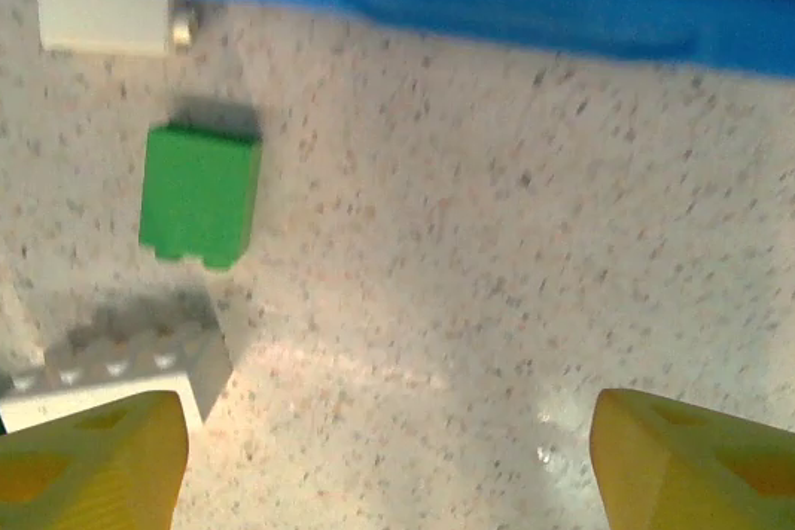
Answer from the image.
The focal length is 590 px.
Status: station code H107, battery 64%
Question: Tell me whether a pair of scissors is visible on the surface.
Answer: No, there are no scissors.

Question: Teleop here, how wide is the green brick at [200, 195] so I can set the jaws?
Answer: 3.3 cm

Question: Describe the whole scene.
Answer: A green block and a white studded block sit on a pale speckled surface, with part of another white object at the top left. Something blue runs along the top edge, and two yellow gripper fingers reach in from the bottom corners.

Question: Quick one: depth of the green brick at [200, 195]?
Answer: 17.7 cm

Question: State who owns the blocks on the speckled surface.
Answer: I can't tell who owns them from the photo.

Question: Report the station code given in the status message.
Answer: The station code is H107.

